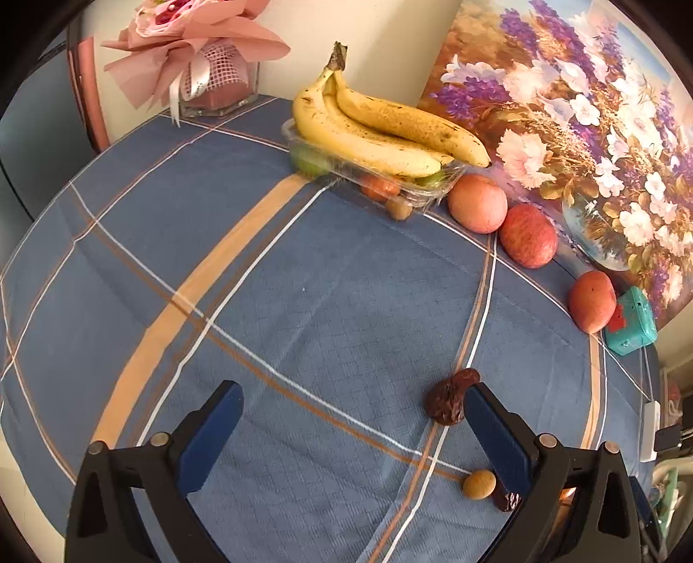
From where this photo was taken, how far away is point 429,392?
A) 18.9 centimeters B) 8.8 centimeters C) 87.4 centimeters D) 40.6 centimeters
A)
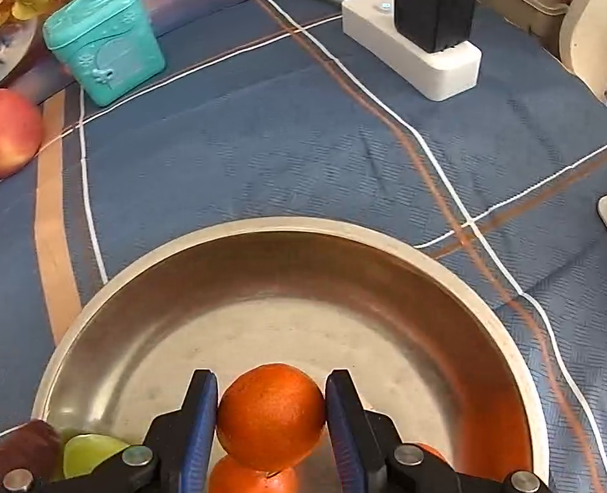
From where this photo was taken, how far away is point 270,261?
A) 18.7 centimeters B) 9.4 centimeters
A)
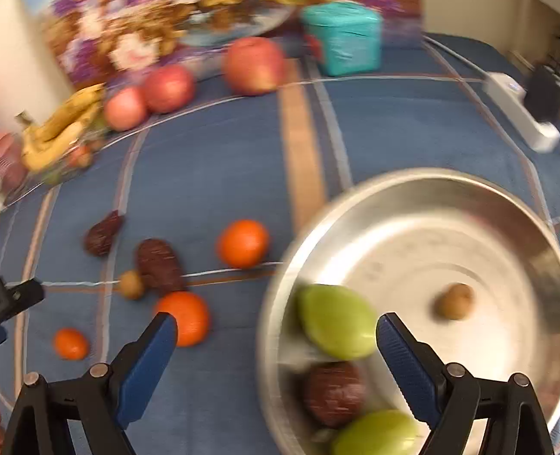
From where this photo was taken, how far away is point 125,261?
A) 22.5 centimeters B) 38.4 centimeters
A)
